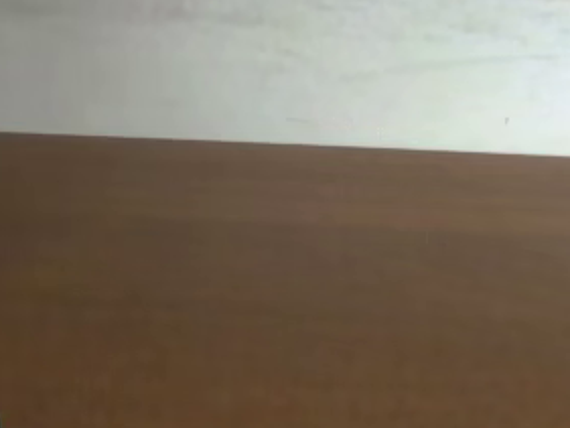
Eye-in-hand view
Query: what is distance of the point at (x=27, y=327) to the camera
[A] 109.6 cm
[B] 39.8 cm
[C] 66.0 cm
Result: [B] 39.8 cm
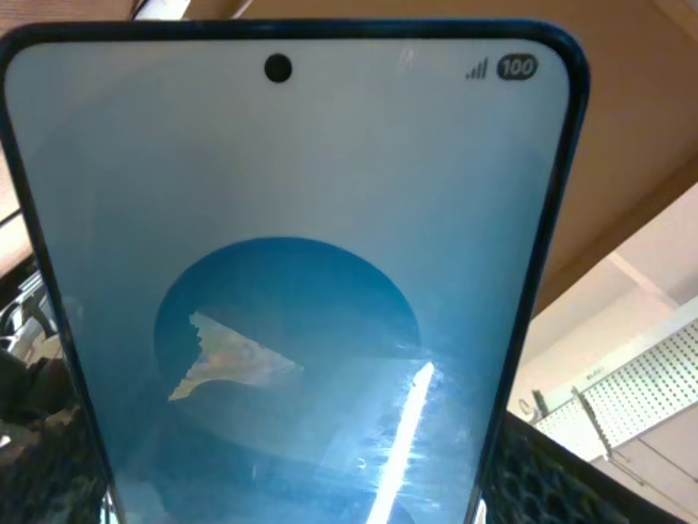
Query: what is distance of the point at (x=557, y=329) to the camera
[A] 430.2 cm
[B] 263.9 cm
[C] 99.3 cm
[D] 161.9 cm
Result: [B] 263.9 cm
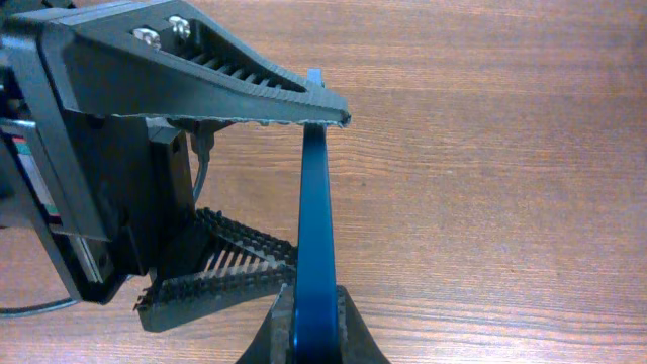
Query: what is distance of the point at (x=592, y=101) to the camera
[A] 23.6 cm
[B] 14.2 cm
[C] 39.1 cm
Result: [C] 39.1 cm
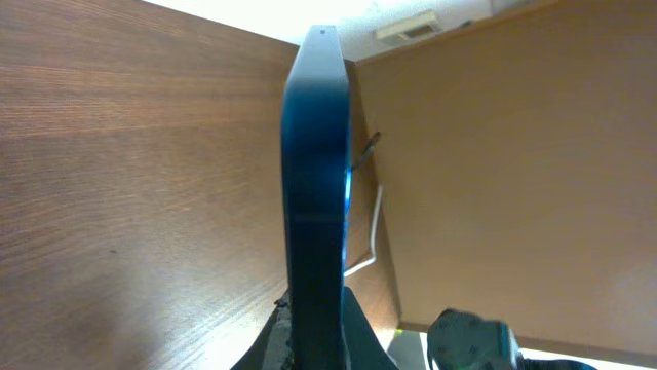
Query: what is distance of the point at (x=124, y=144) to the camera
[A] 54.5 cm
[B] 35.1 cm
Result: [B] 35.1 cm
